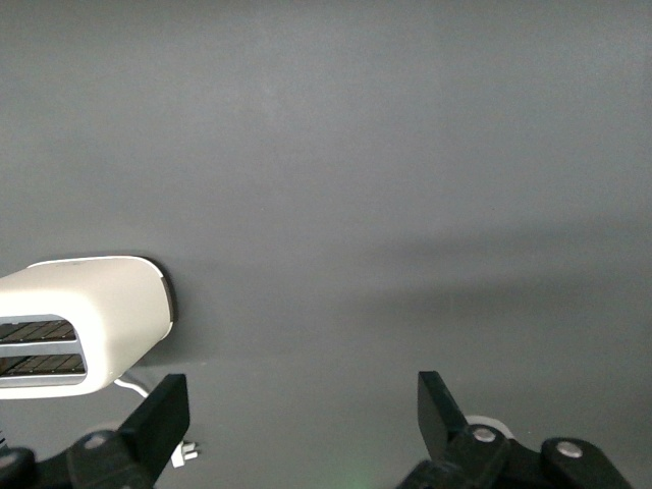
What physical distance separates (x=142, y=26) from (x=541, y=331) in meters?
0.668

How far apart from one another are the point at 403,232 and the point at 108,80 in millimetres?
439

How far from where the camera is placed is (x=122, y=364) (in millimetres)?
472

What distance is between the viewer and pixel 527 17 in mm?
456

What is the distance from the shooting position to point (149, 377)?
62.7 centimetres

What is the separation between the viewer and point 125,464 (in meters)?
0.095

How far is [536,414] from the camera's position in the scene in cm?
58.4

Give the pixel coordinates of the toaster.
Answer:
(86, 322)

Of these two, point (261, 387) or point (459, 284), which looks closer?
point (459, 284)

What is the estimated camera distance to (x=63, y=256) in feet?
1.919

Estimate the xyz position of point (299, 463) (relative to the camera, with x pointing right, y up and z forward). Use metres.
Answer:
(-0.050, -0.351, 0.644)

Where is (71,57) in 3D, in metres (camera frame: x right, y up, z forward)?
(-0.336, 0.250, 0.511)

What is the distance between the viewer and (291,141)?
1.687ft

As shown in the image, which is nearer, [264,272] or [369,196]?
[369,196]

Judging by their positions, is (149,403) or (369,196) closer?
(149,403)

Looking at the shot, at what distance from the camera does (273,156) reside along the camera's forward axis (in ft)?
1.710

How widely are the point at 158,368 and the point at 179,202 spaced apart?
0.271 metres

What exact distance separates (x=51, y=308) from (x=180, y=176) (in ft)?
0.732
